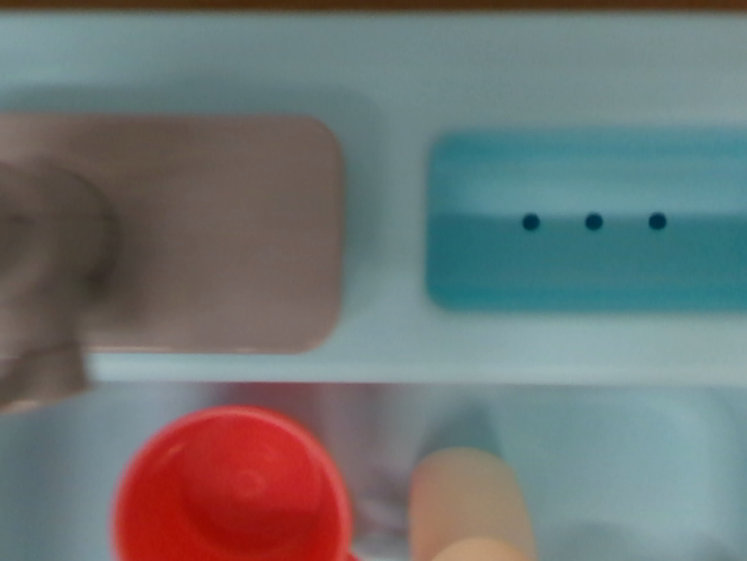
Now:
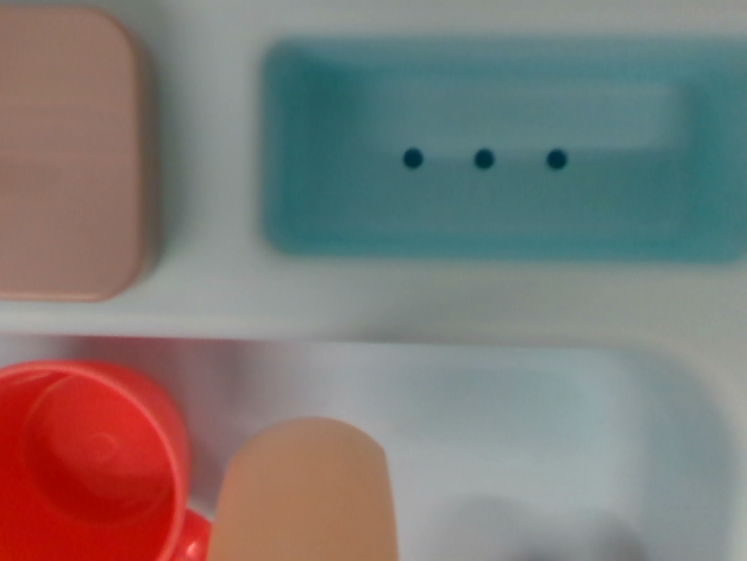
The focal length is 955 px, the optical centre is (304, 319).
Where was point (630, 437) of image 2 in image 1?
[724, 466]
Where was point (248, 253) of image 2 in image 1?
[416, 310]
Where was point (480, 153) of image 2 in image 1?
[590, 217]
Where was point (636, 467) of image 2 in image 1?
[731, 493]
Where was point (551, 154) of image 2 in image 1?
[652, 217]
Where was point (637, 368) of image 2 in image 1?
[734, 404]
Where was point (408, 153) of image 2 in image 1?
[527, 217]
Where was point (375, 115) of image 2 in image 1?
[499, 188]
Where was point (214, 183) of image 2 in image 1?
[387, 251]
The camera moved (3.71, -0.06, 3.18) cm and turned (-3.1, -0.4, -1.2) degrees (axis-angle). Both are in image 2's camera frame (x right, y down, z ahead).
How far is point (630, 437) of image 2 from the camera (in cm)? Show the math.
Match in image 1: (724, 466)
Lens distortion: small
Corrected for the turn = (724, 466) rotated by (3.1, 0.4, 1.2) degrees = (726, 423)
Parallax in x = 726 − 630 = 96 px
Pixels from centre = 726 − 304 = 422 px
Depth = (focal length × move right − pixels from centre × move ahead) ÷ parallax = (955 × 3.71 − 422 × 3.18) ÷ 96 = (3543.05 − 1341.96) ÷ 96 = 2201.09 ÷ 96 = 22.9 cm
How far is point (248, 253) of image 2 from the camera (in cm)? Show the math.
Match in image 1: (416, 310)
Lens distortion: small
Corrected for the turn = (416, 310) rotated by (3.1, 0.4, 1.2) degrees = (424, 261)
Parallax in x = 424 − 248 = 176 px
Pixels from centre = 424 − 304 = 120 px
Depth = (focal length × move right − pixels from centre × move ahead) ÷ parallax = (955 × 3.71 − 120 × 3.18) ÷ 176 = (3543.05 − 381.6) ÷ 176 = 3161.45 ÷ 176 = 18.0 cm
